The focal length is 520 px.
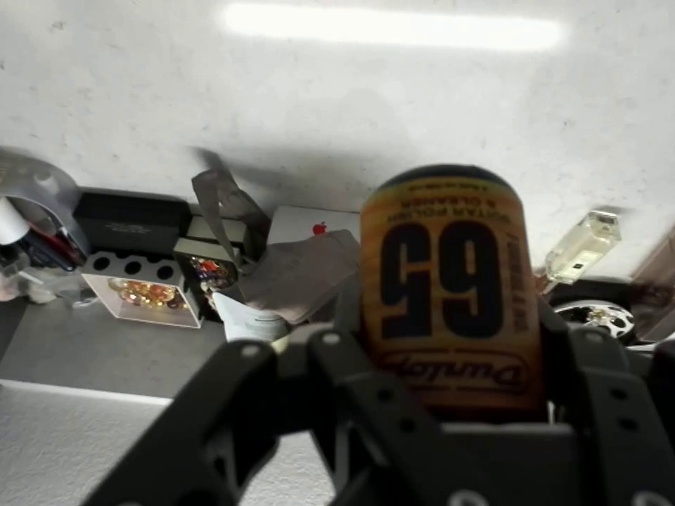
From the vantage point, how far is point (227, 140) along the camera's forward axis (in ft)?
1.45

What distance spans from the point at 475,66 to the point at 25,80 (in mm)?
348

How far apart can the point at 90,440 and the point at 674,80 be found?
0.65 metres

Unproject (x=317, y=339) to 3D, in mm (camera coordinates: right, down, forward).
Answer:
(-5, 21, 125)

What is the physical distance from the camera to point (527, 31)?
0.33 meters

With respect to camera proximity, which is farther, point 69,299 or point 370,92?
point 69,299

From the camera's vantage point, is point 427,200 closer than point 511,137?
Yes

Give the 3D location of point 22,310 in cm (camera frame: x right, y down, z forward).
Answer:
(-40.1, 7.4, 65.6)

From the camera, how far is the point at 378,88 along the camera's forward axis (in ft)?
1.24

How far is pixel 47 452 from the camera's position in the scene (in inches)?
22.80

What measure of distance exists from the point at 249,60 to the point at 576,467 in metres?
0.35

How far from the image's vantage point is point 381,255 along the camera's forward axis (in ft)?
0.46

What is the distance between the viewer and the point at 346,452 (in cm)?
10.4

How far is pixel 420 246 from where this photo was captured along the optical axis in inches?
5.31

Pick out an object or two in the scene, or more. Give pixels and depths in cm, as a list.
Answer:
- bottle (451, 274): 13.0 cm

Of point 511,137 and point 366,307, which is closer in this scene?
point 366,307

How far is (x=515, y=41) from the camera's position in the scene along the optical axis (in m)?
0.34

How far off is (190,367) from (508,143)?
43.1cm
